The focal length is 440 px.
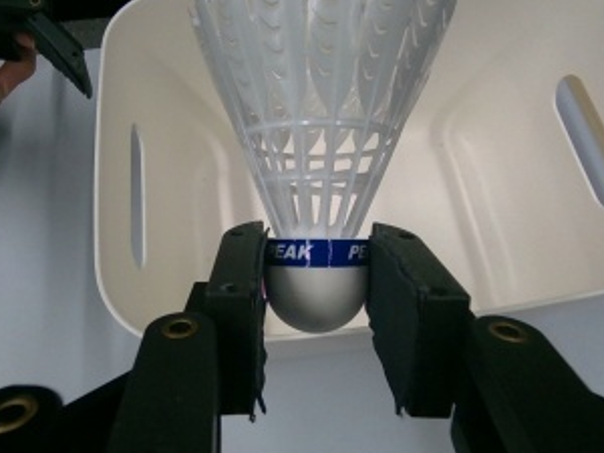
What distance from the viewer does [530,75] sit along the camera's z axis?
0.953 feet

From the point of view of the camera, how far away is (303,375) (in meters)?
0.29

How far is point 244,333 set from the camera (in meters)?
0.07

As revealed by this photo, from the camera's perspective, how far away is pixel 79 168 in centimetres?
34.0

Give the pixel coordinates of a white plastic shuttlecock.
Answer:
(321,135)

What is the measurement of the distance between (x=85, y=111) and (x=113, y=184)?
0.21 meters

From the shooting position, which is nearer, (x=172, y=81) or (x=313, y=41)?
(x=313, y=41)

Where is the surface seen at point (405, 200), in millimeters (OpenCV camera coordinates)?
(78, -20, 339)

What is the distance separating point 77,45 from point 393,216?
23.4 centimetres

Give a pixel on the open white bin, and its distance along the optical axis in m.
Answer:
(494, 196), 0.330 m

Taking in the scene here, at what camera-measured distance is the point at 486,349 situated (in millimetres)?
65

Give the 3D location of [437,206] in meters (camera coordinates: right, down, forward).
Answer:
(0.102, -0.015, 0.338)

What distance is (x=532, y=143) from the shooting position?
29.6 cm

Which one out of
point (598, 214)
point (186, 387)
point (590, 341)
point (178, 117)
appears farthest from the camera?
point (590, 341)

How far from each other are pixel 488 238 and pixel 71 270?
0.30m

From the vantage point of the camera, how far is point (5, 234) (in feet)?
1.04

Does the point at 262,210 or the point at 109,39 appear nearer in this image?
the point at 109,39

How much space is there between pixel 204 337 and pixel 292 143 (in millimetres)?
37

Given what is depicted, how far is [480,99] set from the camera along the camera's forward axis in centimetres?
32.8
